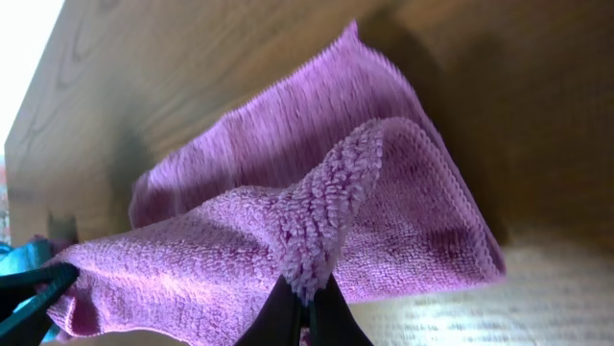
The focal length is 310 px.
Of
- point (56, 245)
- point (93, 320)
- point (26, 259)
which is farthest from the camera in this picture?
point (56, 245)

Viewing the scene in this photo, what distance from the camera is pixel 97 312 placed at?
228mm

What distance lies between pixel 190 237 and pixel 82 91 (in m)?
0.364

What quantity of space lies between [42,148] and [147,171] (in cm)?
41.2

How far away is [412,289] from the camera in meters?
0.128

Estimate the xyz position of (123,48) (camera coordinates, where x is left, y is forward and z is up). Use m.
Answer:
(0.189, 0.322, 0.128)

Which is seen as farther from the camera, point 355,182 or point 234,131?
point 234,131

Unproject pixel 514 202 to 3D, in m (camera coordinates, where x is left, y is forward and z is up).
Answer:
(-0.075, 0.111, -0.011)

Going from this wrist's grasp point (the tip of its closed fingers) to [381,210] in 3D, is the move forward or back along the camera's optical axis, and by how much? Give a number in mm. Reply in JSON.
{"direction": "forward", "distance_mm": 35}

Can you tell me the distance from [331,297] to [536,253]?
8.3cm

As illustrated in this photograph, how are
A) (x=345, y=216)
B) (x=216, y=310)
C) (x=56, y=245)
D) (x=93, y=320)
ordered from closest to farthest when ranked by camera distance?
(x=345, y=216) < (x=216, y=310) < (x=93, y=320) < (x=56, y=245)

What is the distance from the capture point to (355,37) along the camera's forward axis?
0.149m

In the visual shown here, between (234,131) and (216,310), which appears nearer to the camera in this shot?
(216,310)

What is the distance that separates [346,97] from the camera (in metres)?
0.152

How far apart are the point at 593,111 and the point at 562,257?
48 mm

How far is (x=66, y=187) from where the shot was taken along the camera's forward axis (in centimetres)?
45.6

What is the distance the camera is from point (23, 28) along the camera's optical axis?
0.507 m

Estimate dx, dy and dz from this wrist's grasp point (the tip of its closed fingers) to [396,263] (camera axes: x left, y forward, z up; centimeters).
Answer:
(-3.8, 3.4, -0.3)

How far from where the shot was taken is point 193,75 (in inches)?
9.43

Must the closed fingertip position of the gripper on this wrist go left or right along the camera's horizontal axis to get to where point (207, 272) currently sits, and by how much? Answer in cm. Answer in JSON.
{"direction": "left", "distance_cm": 4.6}

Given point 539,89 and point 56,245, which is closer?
point 539,89

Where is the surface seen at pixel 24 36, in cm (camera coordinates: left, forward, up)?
(47.1, 52.0, 22.8)

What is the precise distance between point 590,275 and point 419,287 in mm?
54

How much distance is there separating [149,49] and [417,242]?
28.7 centimetres

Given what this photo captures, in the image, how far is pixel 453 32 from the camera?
0.403ft

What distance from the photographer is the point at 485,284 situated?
0.115 metres

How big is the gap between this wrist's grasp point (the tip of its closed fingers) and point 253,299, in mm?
58
